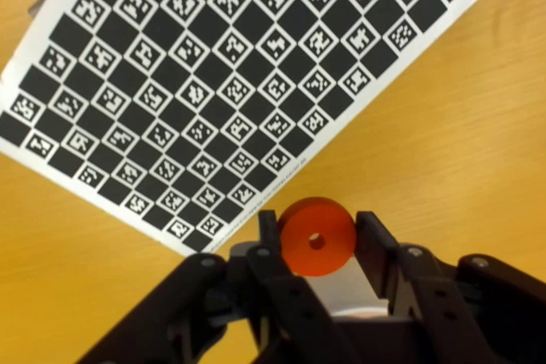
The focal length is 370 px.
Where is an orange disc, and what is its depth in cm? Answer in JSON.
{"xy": [318, 220], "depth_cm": 16.2}
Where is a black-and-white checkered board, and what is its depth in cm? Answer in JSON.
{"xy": [178, 111], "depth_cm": 25.8}
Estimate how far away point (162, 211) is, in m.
0.298
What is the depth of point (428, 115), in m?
0.281
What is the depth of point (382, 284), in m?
0.137
